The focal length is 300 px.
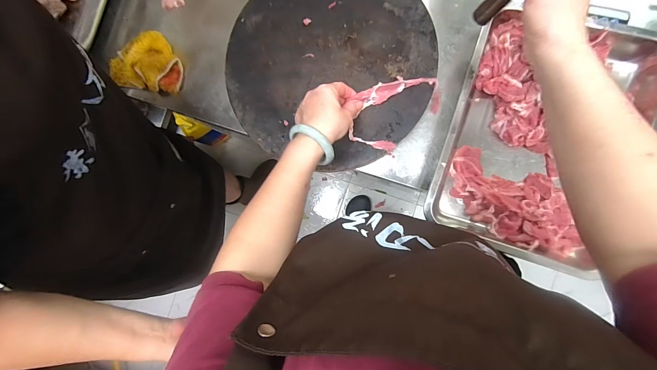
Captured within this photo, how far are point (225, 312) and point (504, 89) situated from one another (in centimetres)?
47.2

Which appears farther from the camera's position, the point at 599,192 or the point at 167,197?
the point at 167,197

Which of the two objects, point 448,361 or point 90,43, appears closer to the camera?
point 448,361

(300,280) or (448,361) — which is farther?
(300,280)

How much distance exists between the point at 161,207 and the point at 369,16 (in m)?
0.468

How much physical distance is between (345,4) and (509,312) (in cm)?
46.0

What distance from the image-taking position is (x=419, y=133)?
489 mm

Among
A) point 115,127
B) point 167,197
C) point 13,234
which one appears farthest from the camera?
point 167,197

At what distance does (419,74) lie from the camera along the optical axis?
17.67 inches

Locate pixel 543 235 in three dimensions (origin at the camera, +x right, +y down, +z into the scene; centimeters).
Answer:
(30.8, 7.2, 43.2)

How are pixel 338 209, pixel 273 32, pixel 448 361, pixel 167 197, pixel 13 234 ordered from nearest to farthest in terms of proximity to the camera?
pixel 448 361, pixel 13 234, pixel 273 32, pixel 167 197, pixel 338 209

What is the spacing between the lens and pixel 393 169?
1.629ft

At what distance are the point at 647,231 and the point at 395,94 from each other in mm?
314

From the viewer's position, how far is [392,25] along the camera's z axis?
45.5cm

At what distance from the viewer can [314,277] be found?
25.9 cm

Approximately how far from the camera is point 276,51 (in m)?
0.475

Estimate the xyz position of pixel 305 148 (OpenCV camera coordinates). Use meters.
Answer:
(-0.028, -0.045, 0.368)

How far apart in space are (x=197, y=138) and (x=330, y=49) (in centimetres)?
84.6

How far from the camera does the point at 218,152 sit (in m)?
1.235

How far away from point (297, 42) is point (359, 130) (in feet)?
0.560

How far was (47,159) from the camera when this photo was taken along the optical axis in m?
0.312

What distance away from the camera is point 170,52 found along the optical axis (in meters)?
0.516

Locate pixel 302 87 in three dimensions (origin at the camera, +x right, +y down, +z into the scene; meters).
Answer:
(-0.040, -0.152, 0.472)
